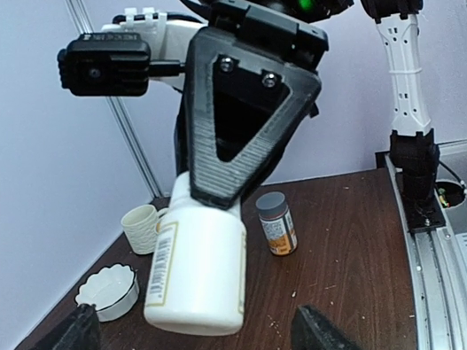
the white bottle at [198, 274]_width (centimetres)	3.1
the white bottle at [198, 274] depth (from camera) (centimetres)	8.7
